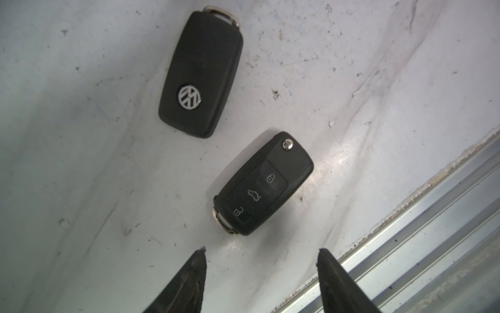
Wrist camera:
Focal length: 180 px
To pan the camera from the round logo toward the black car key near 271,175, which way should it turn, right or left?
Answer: right
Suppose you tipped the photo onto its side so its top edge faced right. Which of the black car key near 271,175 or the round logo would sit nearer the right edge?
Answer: the round logo
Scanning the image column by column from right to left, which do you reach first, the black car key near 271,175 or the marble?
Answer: the marble
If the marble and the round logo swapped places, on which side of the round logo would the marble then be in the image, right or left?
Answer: left
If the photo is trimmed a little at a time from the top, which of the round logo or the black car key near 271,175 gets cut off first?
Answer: the round logo
